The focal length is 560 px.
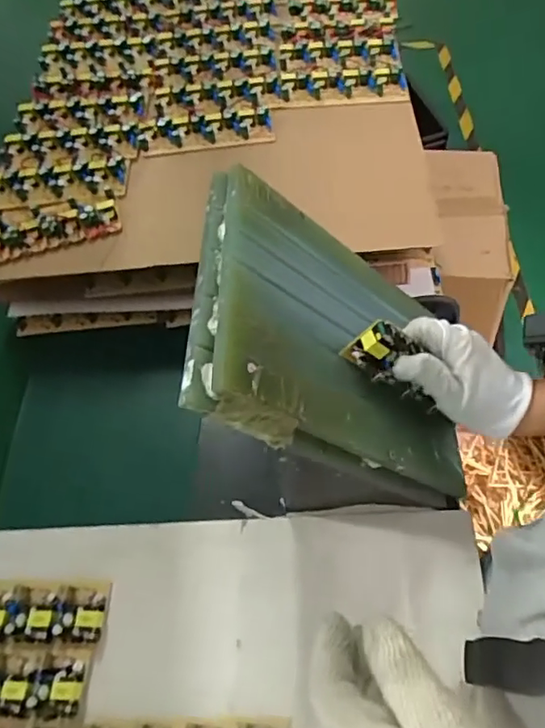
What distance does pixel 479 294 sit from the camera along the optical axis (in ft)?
2.990

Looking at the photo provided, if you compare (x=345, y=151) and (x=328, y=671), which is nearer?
(x=328, y=671)

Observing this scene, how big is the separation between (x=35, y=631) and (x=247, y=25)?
0.672 meters

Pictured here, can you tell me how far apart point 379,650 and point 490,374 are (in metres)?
0.201

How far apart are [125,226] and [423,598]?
40.6 cm

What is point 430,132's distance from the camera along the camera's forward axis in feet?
4.681

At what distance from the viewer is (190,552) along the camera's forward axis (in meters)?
0.453

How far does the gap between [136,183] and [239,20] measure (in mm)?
293

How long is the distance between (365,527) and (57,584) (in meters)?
0.238

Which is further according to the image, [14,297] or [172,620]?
[14,297]

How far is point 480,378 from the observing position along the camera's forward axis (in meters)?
0.386

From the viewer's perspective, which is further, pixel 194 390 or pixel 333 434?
pixel 333 434

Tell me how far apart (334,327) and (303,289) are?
34mm

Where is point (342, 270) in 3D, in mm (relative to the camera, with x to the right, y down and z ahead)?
(56, -74, 438)

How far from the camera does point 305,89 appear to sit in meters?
0.616

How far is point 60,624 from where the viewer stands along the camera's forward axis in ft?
1.407

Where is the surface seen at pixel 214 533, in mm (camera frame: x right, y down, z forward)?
(-45, 133, 456)

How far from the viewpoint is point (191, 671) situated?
0.415m

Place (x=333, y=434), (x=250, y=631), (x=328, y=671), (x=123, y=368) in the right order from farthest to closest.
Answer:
(x=123, y=368) → (x=250, y=631) → (x=333, y=434) → (x=328, y=671)

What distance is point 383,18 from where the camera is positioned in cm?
66.7

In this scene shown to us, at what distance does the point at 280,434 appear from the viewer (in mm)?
332

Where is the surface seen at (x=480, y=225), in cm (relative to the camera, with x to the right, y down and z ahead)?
(36.4, -24.3, 95.0)

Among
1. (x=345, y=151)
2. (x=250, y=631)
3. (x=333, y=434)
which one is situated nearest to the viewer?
(x=333, y=434)
